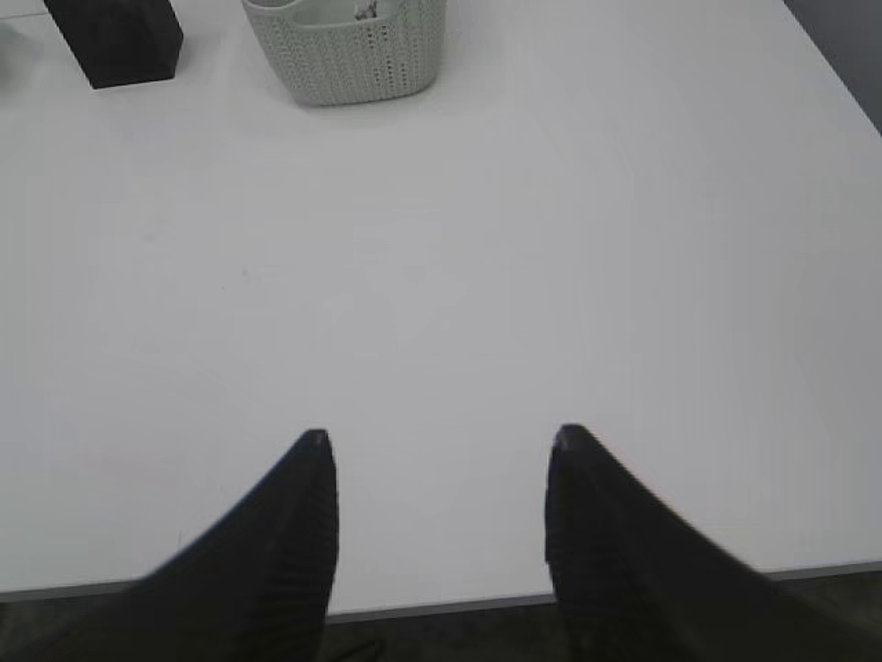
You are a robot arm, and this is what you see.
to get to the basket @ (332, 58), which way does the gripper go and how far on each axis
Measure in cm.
Left: 6.9 cm / up: 3.1 cm / forward: 43.7 cm.
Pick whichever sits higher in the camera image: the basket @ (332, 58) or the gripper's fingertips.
The basket @ (332, 58).
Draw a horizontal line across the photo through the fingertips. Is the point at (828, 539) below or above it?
Below.
